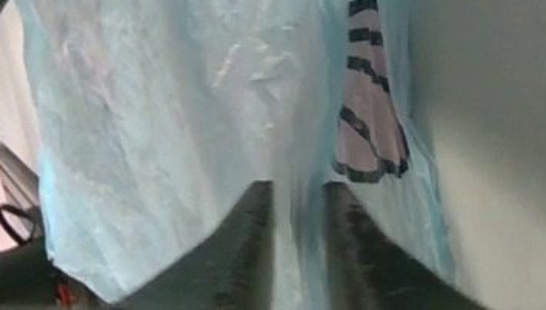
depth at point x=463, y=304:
0.081 m
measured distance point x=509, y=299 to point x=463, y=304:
0.063 m
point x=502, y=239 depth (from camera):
0.133 m
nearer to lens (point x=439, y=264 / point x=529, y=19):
Point x=529, y=19
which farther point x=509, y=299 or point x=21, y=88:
Point x=21, y=88
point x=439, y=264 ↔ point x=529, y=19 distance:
0.061 m
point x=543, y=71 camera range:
0.112 m
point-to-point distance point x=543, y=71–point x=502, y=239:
0.038 m
